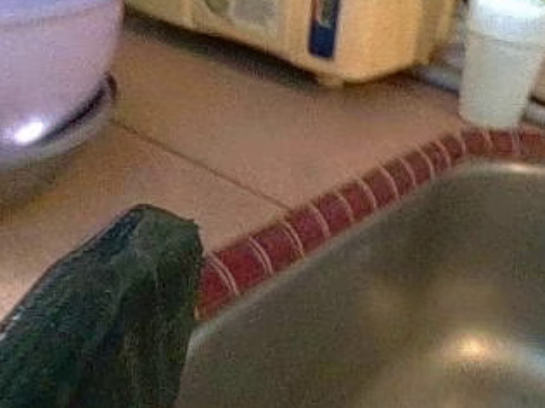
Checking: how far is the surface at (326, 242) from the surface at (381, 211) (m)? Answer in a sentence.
The 3D distance between the surface at (326, 242) and the surface at (381, 211) comes to 0.048 metres.

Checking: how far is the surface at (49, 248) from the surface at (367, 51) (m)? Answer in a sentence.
The 3D distance between the surface at (49, 248) and the surface at (367, 51) comes to 0.214 metres.

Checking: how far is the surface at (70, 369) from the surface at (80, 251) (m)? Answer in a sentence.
The 3D distance between the surface at (70, 369) and the surface at (80, 251) comes to 0.021 metres.

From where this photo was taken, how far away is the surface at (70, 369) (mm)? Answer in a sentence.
The camera is separated from the surface at (70, 369) by 65 millimetres.

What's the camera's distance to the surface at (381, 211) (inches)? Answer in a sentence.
From the viewpoint of this photo, the surface at (381, 211) is 13.3 inches away.

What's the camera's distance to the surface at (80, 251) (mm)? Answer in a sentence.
The estimated depth of the surface at (80, 251) from the camera is 84 millimetres.

